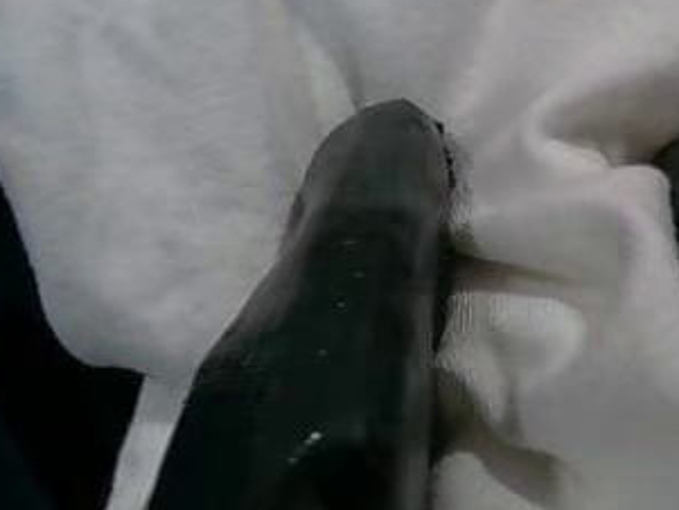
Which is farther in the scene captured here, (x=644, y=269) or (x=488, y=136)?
(x=488, y=136)

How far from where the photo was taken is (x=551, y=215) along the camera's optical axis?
3.26 inches

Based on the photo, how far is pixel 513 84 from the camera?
9.6 centimetres

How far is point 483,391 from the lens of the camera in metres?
0.082

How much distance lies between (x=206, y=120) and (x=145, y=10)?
0.049 ft

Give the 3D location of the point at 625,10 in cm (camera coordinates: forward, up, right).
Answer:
(9.3, 2.6, 3.1)

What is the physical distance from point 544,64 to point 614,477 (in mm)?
46

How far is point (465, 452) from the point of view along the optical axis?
79 millimetres

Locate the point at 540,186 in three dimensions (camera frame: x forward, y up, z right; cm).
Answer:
(8.7, 0.7, 2.0)

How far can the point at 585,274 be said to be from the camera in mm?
79

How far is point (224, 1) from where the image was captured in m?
0.103

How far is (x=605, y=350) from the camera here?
0.237 ft

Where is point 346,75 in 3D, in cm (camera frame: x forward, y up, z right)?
(10.5, 2.1, 0.1)

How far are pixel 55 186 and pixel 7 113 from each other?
0.41 inches

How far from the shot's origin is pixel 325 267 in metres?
0.070

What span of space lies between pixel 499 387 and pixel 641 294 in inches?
0.63

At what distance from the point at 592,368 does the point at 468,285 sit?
19mm

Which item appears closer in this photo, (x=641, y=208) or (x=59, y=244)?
(x=641, y=208)

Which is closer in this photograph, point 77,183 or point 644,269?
point 644,269

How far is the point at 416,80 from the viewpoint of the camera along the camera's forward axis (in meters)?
0.101
